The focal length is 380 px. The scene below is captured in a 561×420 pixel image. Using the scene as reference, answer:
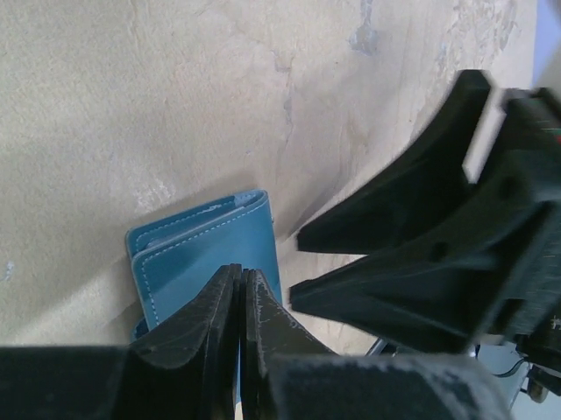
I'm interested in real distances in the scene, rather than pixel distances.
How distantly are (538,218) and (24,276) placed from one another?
17.5 centimetres

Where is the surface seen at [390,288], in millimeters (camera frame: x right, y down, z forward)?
(47, 34, 165)

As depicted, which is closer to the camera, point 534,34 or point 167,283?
point 167,283

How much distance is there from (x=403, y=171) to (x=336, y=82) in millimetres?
81

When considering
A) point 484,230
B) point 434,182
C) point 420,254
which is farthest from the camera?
point 434,182

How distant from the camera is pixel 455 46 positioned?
0.337 meters

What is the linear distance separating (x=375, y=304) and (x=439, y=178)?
70 mm

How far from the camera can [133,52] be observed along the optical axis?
0.145m

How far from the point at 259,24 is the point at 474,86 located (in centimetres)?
10.3

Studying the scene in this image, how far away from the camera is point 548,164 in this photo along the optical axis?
0.117 meters

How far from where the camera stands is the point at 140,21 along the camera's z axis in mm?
145

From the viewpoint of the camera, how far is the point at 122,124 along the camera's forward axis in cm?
14.7

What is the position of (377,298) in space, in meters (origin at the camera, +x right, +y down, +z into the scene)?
(0.043, 0.040, 0.169)

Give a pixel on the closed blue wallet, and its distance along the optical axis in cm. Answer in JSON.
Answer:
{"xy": [183, 249], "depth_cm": 15.5}

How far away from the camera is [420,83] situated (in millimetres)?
308

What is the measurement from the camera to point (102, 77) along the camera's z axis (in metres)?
0.139

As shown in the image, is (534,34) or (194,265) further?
(534,34)

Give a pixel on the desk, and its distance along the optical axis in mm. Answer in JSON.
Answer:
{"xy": [60, 105], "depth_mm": 130}

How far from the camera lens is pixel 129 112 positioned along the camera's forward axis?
0.149 metres
